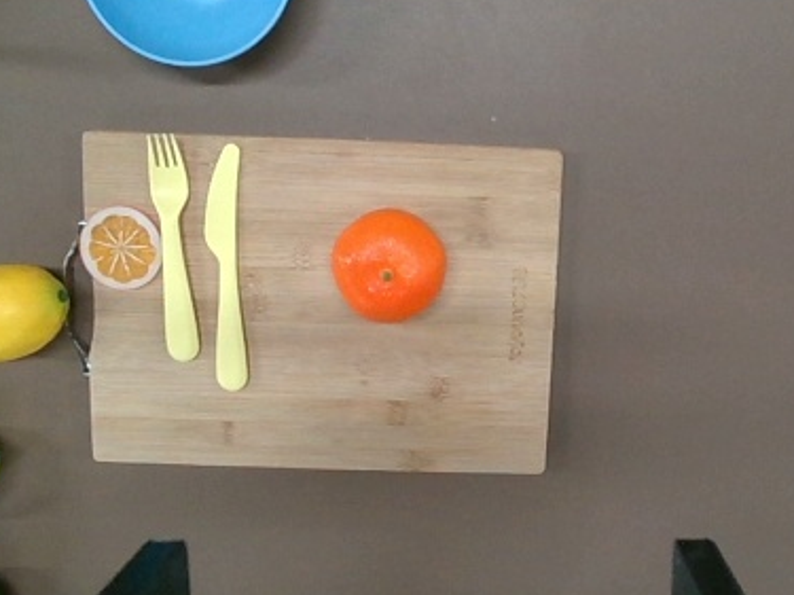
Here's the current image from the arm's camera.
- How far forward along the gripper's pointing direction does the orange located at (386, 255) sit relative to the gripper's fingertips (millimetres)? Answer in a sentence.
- Along the gripper's pointing direction, the orange located at (386, 255) lies ahead of the fingertips by 361 millimetres.
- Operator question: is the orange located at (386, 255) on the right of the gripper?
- No.
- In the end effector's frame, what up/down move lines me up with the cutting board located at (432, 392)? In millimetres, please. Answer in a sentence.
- The up/down move of the end effector in its own frame that lines it up with the cutting board located at (432, 392) is 80 millimetres down.
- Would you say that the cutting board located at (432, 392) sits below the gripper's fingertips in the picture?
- No.
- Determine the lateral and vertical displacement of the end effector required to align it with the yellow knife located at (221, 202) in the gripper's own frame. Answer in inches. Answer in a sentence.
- The in-plane displacement from the gripper axis to the yellow knife located at (221, 202) amounts to 6.8 inches left and 2.3 inches up.
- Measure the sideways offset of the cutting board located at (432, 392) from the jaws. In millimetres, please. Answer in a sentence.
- Relative to the jaws, the side-to-side position of the cutting board located at (432, 392) is 28 millimetres left.
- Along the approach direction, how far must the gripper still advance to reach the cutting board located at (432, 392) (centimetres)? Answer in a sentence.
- The along-axis distance from the fingertips to the cutting board located at (432, 392) works out to 42.5 centimetres.
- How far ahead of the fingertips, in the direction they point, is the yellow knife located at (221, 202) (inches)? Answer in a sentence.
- To be level with the yellow knife located at (221, 202), the gripper must still advance 16.0 inches.
